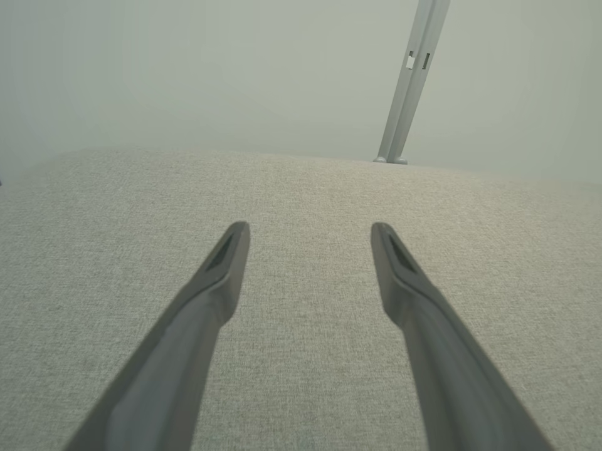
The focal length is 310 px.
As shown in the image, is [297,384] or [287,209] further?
[287,209]

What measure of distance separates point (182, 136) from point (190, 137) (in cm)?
1.9

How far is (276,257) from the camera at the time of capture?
0.823ft

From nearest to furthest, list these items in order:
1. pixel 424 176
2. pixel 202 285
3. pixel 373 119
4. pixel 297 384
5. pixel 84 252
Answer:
1. pixel 202 285
2. pixel 297 384
3. pixel 84 252
4. pixel 424 176
5. pixel 373 119

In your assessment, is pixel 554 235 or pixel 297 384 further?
pixel 554 235

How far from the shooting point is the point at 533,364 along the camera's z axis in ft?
0.657

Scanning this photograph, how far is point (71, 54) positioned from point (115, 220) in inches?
19.45

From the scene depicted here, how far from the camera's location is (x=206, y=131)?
689 millimetres

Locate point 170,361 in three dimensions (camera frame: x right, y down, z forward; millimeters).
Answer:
(-27, 29, 65)

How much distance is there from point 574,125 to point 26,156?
1.351m

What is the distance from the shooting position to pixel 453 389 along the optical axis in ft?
0.201

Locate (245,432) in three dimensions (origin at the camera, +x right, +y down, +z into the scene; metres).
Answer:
(-0.028, 0.105, 0.156)

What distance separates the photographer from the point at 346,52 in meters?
0.618

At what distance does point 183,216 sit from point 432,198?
0.900 feet

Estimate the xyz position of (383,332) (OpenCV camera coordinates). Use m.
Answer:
(0.055, 0.071, 0.207)

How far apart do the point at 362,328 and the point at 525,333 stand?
121 millimetres

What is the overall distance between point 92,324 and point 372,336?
0.177 metres

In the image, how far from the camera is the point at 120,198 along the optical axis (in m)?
0.294

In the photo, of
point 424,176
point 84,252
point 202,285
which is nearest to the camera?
point 202,285

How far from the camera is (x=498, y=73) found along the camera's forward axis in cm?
68.4

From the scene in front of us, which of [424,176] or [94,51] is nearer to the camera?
[424,176]

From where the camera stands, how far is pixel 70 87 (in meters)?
0.580

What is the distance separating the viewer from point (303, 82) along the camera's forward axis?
649 millimetres
